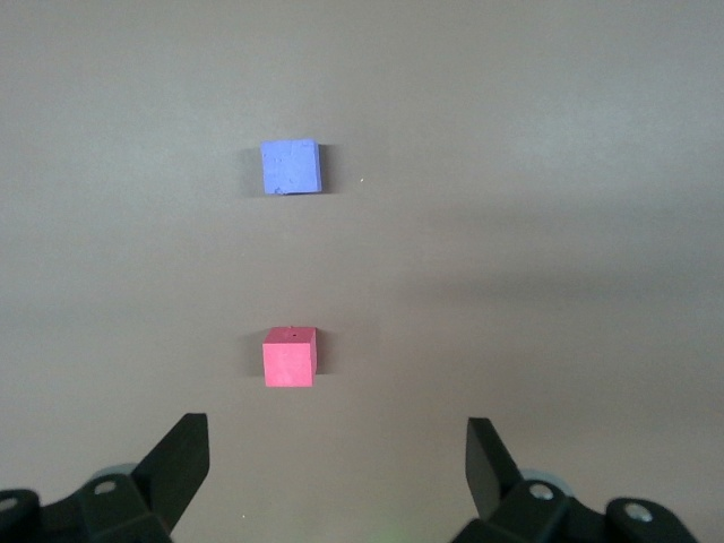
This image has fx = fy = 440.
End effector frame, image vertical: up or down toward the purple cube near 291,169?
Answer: up
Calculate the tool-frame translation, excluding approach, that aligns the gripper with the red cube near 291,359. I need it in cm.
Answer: left by 8.4, then down by 7.5
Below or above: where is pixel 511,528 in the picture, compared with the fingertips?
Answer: below
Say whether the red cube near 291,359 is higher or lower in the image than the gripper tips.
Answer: higher
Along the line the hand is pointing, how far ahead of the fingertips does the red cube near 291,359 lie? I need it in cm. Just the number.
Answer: 38.1
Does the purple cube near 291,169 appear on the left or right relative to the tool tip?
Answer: left
